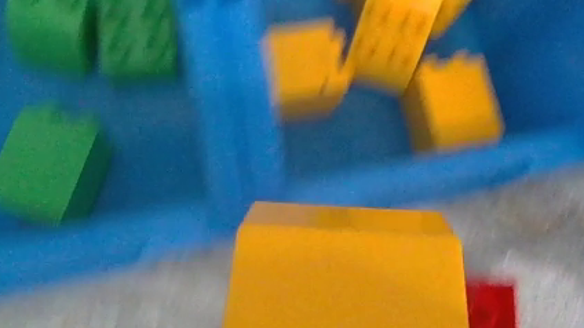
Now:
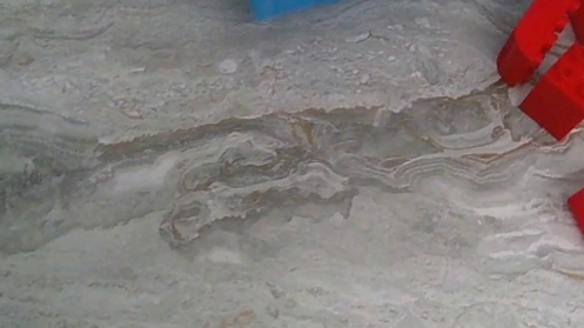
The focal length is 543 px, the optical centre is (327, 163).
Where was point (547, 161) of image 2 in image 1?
out of view
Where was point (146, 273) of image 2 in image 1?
out of view
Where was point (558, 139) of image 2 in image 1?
out of view
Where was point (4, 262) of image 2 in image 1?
out of view
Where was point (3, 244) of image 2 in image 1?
out of view
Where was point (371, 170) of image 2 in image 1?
out of view
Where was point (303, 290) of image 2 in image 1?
out of view
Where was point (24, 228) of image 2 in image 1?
out of view
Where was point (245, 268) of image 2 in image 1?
out of view
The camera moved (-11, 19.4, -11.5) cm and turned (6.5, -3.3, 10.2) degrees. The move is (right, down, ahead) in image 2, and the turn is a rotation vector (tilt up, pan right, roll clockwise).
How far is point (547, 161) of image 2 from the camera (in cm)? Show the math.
Match in image 1: out of view, so can't triangulate
Depth by eye: about 31.3 cm
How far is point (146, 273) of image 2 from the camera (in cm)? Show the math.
Match in image 1: out of view, so can't triangulate
Depth by eye: about 27.9 cm
